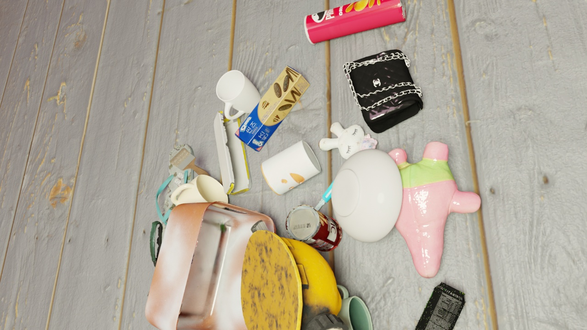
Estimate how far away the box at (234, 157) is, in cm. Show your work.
Edge pixels: (221, 111), (234, 194)
Physical size ≈ 20.3 cm
Apparent size = √((234 − 221)² + (194 − 111)²) = 84 px
Focal length ≈ 420 px
Distance from the camera = focal length × physical size ÷ apparent size = 420 × 20.3 ÷ 84 = 101.5 cm
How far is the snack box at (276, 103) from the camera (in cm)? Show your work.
Edge pixels: (299, 73), (245, 143)
Physical size ≈ 20.9 cm
Apparent size = √((299 − 245)² + (143 − 73)²) = 88 px
Distance from the camera = focal length × physical size ÷ apparent size = 420 × 20.9 ÷ 88 = 99.8 cm
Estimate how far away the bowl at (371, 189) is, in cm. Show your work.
Edge pixels: (366, 149), (366, 242)
Physical size ≈ 17.2 cm
Apparent size = 242 − 149 = 93 px
Distance from the camera = focal length × physical size ÷ apparent size = 420 × 17.2 ÷ 93 = 77.7 cm
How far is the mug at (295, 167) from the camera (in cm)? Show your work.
Edge pixels: (266, 183), (315, 154)
Physical size ≈ 12.2 cm
Apparent size = √((315 − 266)² + (183 − 154)²) = 57 px
Distance from the camera = focal length × physical size ÷ apparent size = 420 × 12.2 ÷ 57 = 89.9 cm
